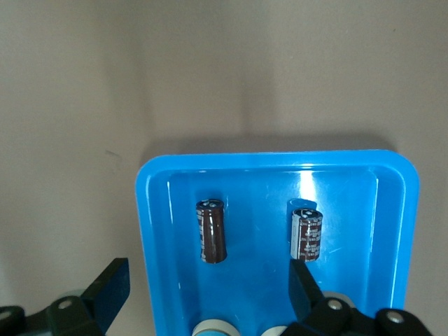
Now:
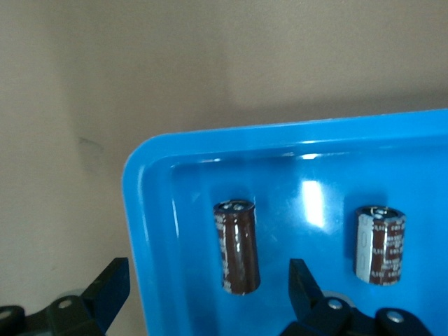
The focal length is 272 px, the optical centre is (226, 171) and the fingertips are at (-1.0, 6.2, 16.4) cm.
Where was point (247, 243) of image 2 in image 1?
[218, 229]
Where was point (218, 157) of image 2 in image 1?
[201, 171]
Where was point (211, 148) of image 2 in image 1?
[196, 166]
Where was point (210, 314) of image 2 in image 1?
[192, 277]
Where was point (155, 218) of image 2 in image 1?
[157, 209]
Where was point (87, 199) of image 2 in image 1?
[110, 193]
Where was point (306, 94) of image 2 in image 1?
[263, 130]
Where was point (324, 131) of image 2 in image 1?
[272, 159]
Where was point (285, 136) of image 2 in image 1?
[246, 161]
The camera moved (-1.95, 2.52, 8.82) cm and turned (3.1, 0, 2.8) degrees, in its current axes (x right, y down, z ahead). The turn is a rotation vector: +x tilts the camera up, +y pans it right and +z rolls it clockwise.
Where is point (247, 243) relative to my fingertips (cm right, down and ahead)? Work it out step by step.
In image 1: (218, 229)
Lens distortion: small
Without the rotation = (218, 229) rotated by (-3.1, 0, -2.8) degrees = (221, 245)
Shift in x = 221 - 247 = -26 px
Pixels from centre = 221 - 226 = -5 px
Depth = (focal length * move right - pixels from centre * move ahead) / shift = (272 * (-1.95) - (-5) * 8.82) / (-26) = (-530.4 - (-44.1)) / (-26) = -486.3 / (-26) = 18.7 cm
Right of the camera = (x - centre x) * depth / focal length = (247 - 226) * 18.7 / 272 = 1.4 cm
Down from the camera = (y - centre y) * depth / focal length = (243 - 171) * 18.7 / 272 = 4.9 cm
From the fingertips = (right, down, depth) - fingertips = (1.4, 4.9, 18.7) - (-1.0, 6.2, 16.4) = (2.4, -1.3, 2.3) cm
If I closed now, would that point be between the fingertips? no
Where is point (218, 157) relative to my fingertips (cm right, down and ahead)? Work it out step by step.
In image 1: (201, 171)
Lens distortion: small
Without the rotation = (201, 171) rotated by (-3.1, 0, -2.8) degrees = (201, 187)
Shift in y = 187 - 157 = 30 px
Pixels from centre = 187 - 171 = 16 px
Depth = (focal length * move down - pixels from centre * move ahead) / shift = (272 * 2.52 - 16 * 8.82) / 30 = (685.44 - 141.12) / 30 = 544.32 / 30 = 18.1 cm
Right of the camera = (x - centre x) * depth / focal length = (218 - 226) * 18.1 / 272 = -0.5 cm
Down from the camera = (y - centre y) * depth / focal length = (157 - 171) * 18.1 / 272 = -0.9 cm
From the fingertips = (right, down, depth) - fingertips = (-0.5, -0.9, 18.1) - (-1.0, 6.2, 16.4) = (0.5, -7.1, 1.7) cm
If I closed now, would that point be between the fingertips? no
